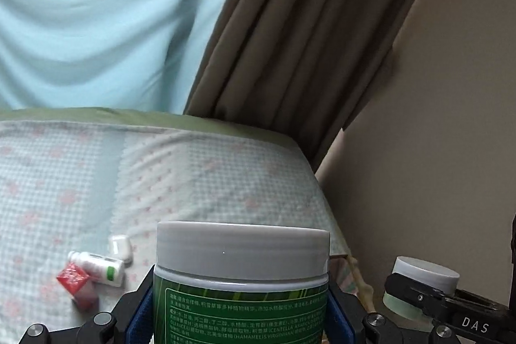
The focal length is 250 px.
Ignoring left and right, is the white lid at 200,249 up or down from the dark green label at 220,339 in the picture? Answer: up
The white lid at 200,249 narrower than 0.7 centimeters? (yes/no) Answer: no
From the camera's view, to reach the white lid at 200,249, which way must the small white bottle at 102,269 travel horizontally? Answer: right
